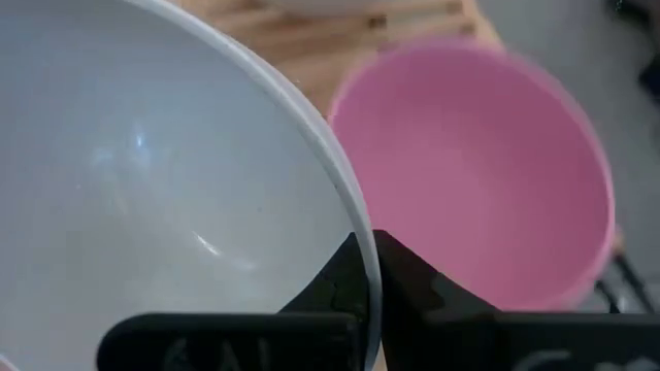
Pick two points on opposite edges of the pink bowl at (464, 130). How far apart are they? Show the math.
Actual size ≈ 14.3 cm
Edge pixels: (353, 77), (610, 251)
Size in pixels = √((610 − 353)² + (251 − 77)²) = 310 px
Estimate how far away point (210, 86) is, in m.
0.106
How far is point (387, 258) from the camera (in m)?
0.083
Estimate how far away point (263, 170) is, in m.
0.116
